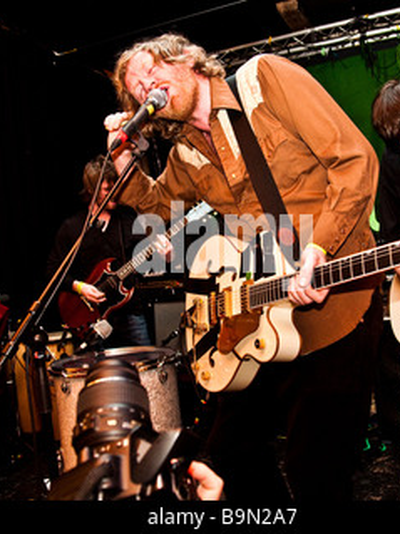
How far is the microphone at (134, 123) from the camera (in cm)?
187.1
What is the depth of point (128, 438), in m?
0.814
